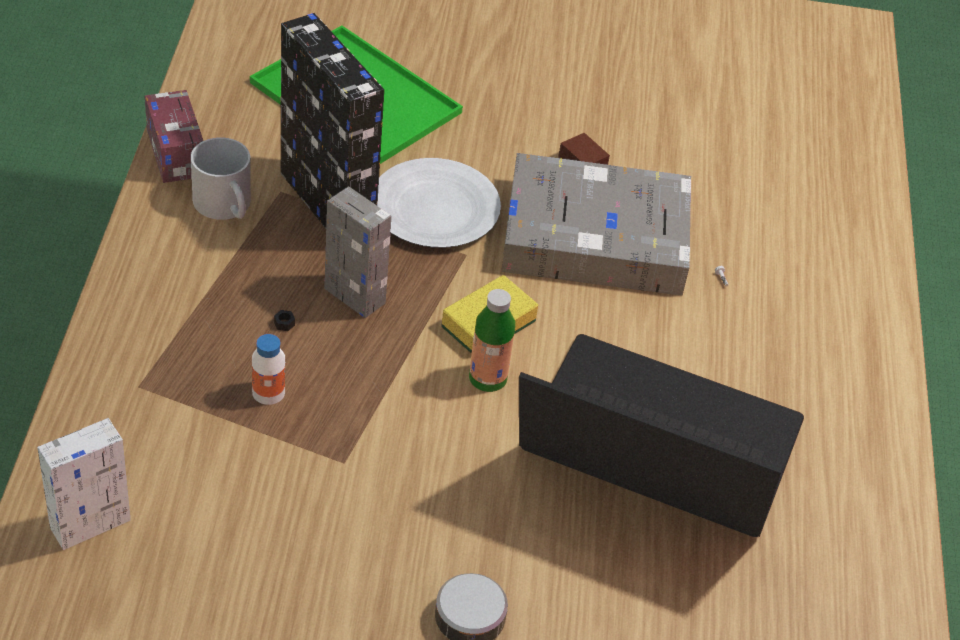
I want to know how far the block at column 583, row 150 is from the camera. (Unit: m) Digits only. 2.61
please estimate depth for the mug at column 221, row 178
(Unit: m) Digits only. 2.42
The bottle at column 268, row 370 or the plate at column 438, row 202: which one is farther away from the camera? plate
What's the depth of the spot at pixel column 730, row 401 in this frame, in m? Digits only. 2.31
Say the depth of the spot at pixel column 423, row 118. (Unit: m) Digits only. 2.67
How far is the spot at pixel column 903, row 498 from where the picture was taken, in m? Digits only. 2.23
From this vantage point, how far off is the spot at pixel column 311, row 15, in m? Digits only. 2.37
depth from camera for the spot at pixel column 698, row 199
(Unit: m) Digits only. 2.60
